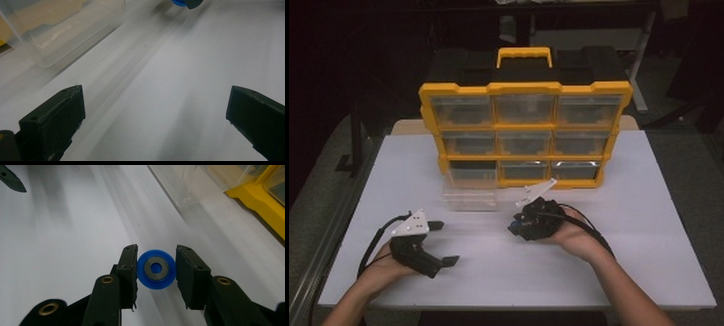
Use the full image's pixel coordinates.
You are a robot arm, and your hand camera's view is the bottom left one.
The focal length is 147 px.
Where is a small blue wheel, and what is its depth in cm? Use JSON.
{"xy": [168, 278], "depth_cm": 8.4}
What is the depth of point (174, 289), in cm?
13.4
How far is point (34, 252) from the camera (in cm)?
15.5
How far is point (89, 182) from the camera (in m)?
0.198
